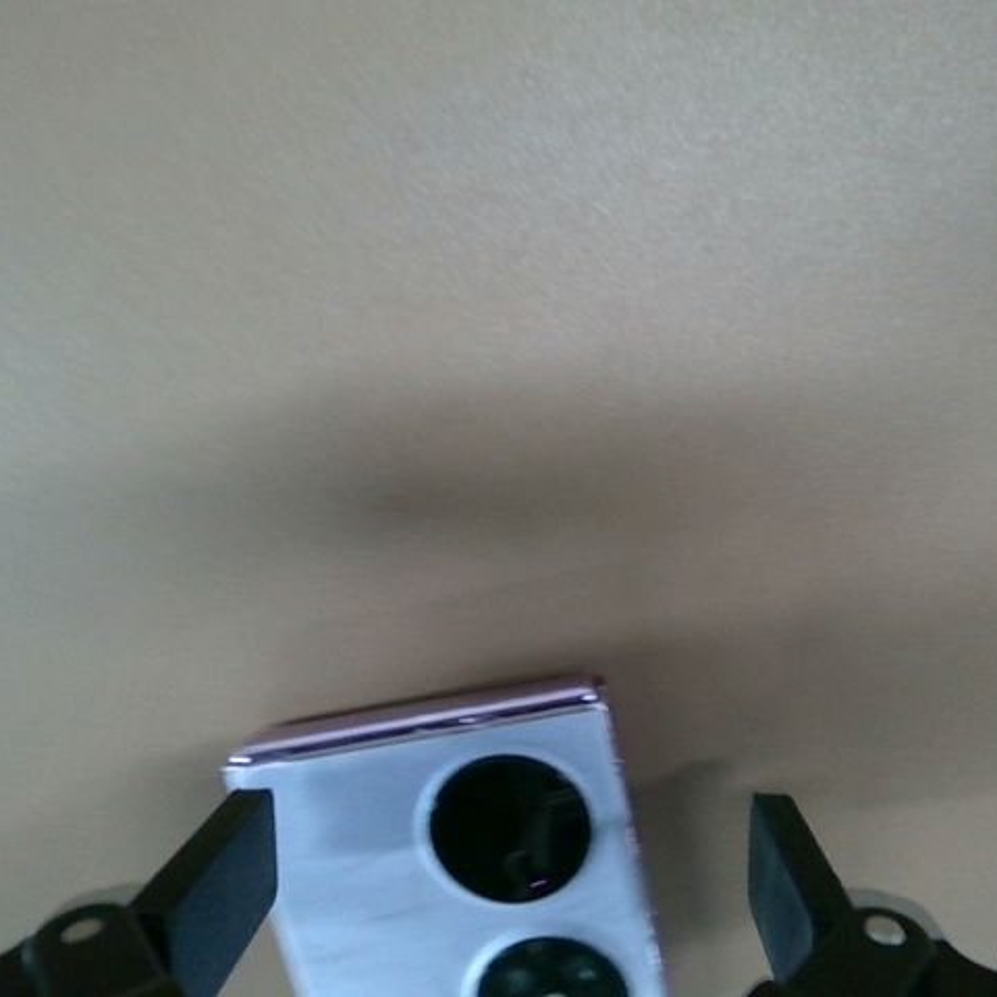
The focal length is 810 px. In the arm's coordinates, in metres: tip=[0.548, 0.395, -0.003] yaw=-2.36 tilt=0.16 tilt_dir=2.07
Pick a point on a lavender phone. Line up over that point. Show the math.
Lavender phone: pixel (449, 852)
Spot straight below the gripper: (514, 811)
Offset right in the image: about -0.011 m
Offset up in the image: about 0.000 m
Image right, in the arm's axes = (cos(yaw), sin(yaw)) = (cos(-2.36), sin(-2.36)) = (-0.710, -0.704)
Image up, in the arm's axes = (-sin(yaw), cos(yaw)) = (0.704, -0.710)
Move = offset right * image right + offset up * image up = -0.011 * (-0.710, -0.704) + 0.000 * (0.704, -0.710) = (0.008, 0.008) m
Target = tip + move = (0.548, 0.395) + (0.008, 0.008) = (0.556, 0.403) m
Length of the move = sqrt(0.008^2 + 0.008^2) = 0.011 m
Lined up already (within 0.02 m)? 0.011 < 0.02, so yes
